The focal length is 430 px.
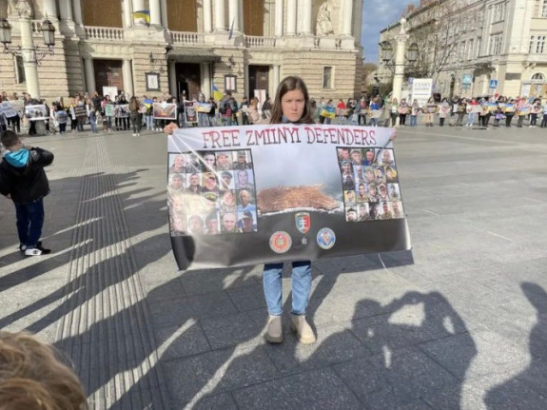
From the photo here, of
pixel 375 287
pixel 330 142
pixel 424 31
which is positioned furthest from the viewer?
pixel 424 31

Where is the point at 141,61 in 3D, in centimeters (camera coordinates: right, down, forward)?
(-995, -1081, 3219)

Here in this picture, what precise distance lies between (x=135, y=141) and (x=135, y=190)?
9.85 meters

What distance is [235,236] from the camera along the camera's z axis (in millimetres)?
3073

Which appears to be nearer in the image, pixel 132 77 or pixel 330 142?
pixel 330 142

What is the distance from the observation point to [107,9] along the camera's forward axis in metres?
33.9

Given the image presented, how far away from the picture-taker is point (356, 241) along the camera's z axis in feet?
10.9

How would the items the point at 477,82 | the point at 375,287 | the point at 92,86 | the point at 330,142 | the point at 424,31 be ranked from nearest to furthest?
the point at 330,142 → the point at 375,287 → the point at 92,86 → the point at 424,31 → the point at 477,82

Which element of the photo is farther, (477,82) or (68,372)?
(477,82)

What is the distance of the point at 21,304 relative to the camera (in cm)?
393

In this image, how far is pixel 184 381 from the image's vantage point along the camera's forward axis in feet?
9.27

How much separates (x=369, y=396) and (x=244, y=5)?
132 ft

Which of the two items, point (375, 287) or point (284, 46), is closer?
point (375, 287)

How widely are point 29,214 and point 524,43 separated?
65.4 meters

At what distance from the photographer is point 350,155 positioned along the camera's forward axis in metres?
3.35

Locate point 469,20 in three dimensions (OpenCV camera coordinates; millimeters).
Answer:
(25364, -23890, 55228)

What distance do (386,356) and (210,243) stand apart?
152 cm

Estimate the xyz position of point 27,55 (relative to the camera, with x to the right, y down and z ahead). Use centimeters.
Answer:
(-1093, -662, 1899)

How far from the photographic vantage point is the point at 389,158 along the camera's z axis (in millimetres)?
3538

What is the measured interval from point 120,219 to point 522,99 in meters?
28.7

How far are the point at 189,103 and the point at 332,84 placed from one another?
18.1 m

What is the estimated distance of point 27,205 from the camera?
5072mm

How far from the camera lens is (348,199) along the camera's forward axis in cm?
329
